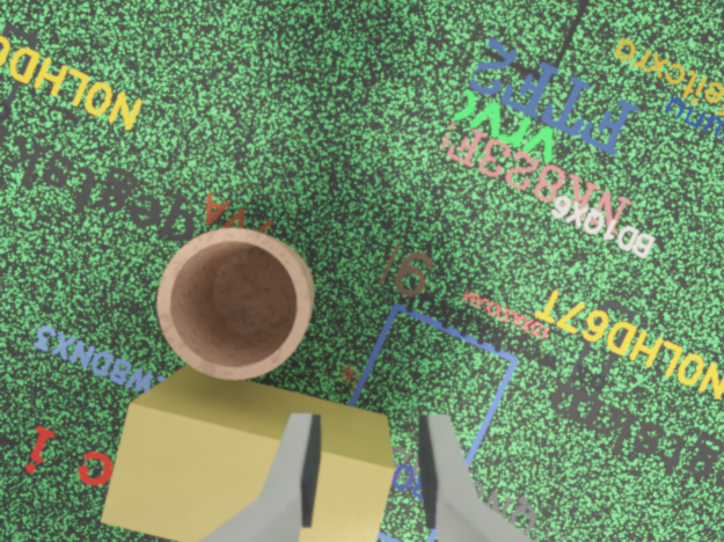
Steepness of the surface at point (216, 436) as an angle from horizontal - 0 degrees
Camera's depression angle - 88 degrees
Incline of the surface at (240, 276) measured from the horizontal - 0 degrees
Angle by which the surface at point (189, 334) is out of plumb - 2 degrees
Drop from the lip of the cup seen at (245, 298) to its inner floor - 1.7 inches
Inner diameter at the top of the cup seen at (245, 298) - 1.5 inches
